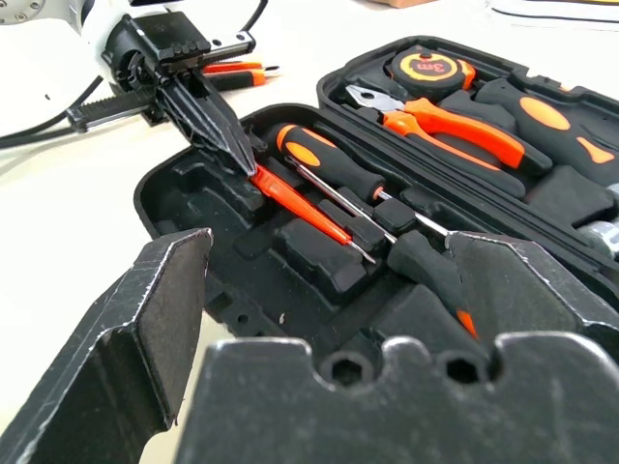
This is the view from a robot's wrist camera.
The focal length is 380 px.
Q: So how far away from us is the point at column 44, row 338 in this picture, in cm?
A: approx. 20.5 cm
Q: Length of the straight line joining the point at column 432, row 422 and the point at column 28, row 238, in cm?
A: approx. 28.8 cm
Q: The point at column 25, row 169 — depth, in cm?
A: approx. 29.6 cm
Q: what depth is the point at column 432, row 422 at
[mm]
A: approx. 43 mm
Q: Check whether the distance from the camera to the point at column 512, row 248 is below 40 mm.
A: no
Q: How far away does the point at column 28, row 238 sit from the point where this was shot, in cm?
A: approx. 25.1 cm
